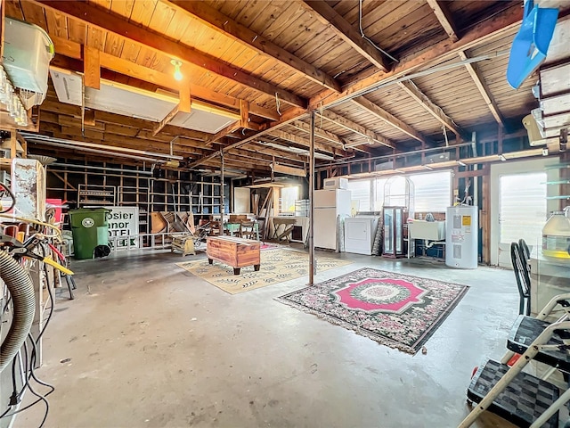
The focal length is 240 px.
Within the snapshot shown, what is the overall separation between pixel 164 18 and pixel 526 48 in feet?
8.55

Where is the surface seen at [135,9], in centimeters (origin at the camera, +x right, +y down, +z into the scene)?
(-127, -174, 207)

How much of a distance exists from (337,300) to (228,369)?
1.80m

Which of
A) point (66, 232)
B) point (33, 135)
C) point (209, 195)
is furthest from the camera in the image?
point (209, 195)

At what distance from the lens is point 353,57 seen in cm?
284

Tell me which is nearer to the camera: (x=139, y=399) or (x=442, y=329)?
(x=139, y=399)

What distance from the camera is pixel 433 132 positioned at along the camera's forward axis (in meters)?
5.74

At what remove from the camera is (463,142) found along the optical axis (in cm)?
550

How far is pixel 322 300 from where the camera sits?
3.29 metres

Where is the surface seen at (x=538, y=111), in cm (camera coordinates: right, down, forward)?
(231, -93, 222)

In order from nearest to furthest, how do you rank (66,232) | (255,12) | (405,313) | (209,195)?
(255,12)
(405,313)
(66,232)
(209,195)

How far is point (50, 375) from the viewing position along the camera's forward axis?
1.80m

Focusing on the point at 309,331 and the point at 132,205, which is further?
the point at 132,205

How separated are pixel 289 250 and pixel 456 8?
6.26 m

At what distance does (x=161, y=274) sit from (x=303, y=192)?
239 inches

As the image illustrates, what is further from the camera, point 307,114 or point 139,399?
point 307,114

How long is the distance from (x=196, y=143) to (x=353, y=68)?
4334 millimetres

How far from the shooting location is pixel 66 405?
5.02 feet

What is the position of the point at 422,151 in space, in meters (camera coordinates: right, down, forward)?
(3.41, -1.56, 6.03)

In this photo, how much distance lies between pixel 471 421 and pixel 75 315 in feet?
12.3

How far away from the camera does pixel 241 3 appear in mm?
2061

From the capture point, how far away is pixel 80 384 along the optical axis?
1.72 m

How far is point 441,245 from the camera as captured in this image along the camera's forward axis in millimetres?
6129
